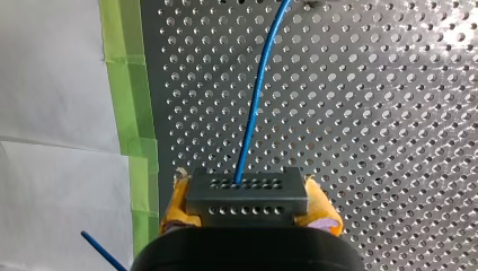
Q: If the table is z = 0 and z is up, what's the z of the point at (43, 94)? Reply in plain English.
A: Its height is 0.0in.
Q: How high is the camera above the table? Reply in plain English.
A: It's 15.2in up.
